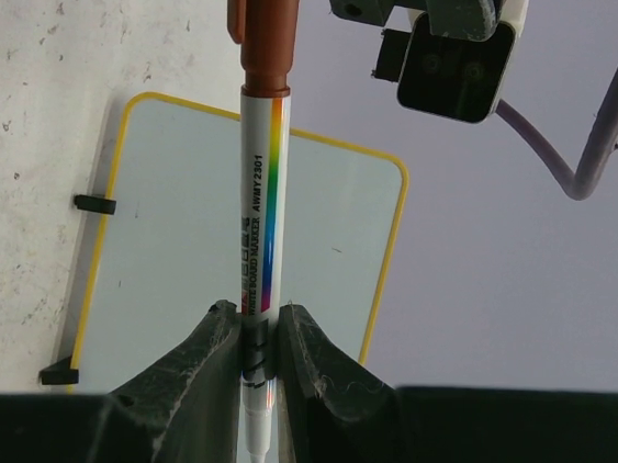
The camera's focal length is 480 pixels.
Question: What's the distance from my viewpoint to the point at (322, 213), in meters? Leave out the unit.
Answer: 0.463

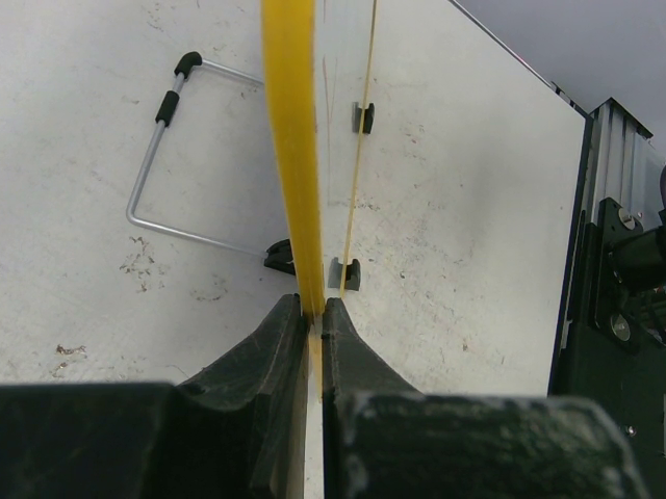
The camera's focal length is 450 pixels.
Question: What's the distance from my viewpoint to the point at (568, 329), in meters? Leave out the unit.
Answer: 0.452

